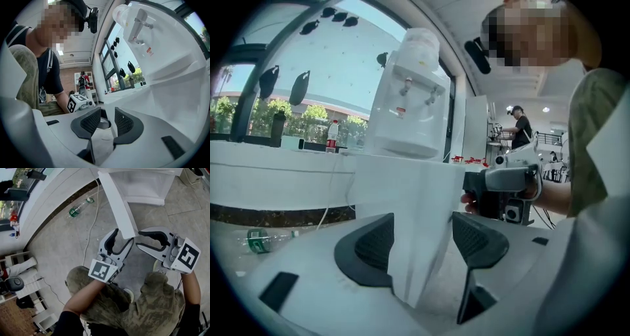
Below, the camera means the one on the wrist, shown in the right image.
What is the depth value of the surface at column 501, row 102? about 2.17 metres
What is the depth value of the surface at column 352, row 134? about 0.71 metres
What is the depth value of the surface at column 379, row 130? about 0.28 metres
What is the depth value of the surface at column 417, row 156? about 0.34 metres
